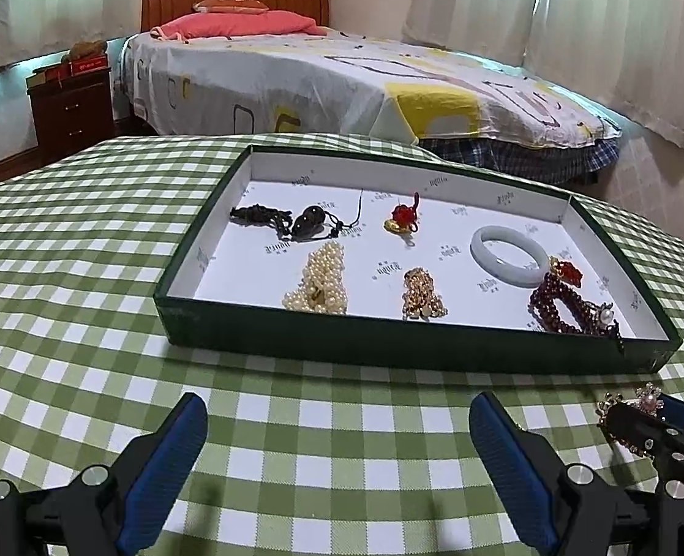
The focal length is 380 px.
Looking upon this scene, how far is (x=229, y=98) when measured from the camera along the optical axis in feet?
2.569

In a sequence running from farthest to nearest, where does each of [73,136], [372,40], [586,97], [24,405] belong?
1. [372,40]
2. [73,136]
3. [586,97]
4. [24,405]

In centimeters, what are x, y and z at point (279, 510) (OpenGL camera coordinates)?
(-2.4, -8.9, -12.4)

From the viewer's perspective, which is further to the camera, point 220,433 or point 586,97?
point 586,97

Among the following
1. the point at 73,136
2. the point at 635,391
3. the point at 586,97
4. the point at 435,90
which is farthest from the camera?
the point at 73,136

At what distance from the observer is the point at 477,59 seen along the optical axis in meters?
1.603

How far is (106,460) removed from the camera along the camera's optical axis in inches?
4.93

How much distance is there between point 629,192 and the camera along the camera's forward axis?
4.251 feet

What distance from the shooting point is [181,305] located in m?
0.160

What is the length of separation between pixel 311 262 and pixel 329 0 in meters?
2.903

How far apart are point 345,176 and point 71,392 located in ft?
0.902

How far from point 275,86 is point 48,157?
1611mm

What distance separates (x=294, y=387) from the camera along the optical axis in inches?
6.77

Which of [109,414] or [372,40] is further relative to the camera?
[372,40]

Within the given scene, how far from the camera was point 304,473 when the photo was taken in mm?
139

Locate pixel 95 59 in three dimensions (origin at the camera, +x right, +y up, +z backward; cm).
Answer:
(-123.5, 113.3, -136.8)

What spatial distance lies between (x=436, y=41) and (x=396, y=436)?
7.009 feet

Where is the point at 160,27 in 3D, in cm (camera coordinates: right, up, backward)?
(-97.7, 138.4, -155.1)

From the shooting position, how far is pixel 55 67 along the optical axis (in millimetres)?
1238

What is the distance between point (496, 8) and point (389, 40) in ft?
2.632

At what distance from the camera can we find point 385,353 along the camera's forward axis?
0.179 m

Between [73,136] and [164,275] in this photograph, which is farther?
[73,136]

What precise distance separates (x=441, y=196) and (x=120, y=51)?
2192 millimetres
